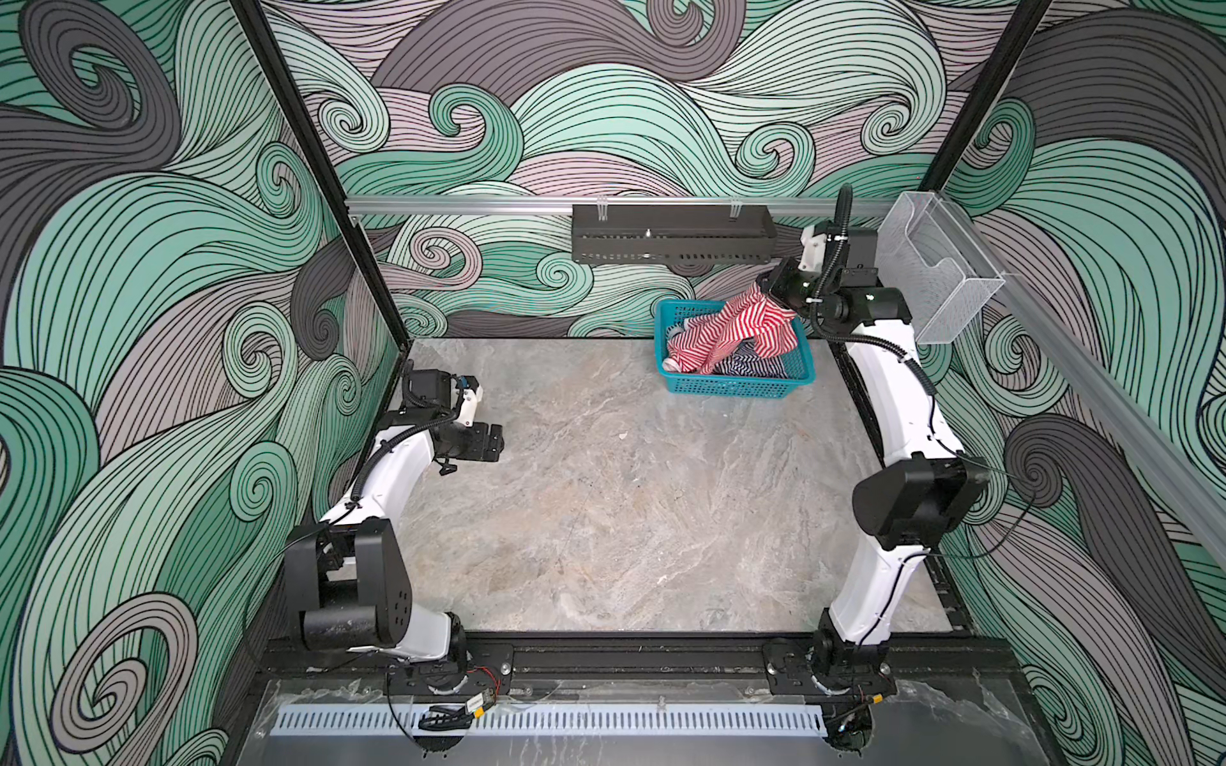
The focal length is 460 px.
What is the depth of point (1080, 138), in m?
0.67
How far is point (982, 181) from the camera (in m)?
0.83
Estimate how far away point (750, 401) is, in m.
1.10
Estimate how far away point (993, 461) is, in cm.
81.2
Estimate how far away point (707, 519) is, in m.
0.92
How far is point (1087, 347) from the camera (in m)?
0.65
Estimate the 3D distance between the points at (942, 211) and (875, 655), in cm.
78.4
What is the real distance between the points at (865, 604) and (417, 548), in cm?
74.9
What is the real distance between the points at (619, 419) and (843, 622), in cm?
57.7
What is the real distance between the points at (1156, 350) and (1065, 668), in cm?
47.7
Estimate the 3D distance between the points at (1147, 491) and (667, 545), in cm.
66.1
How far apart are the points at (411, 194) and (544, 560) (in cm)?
78.2
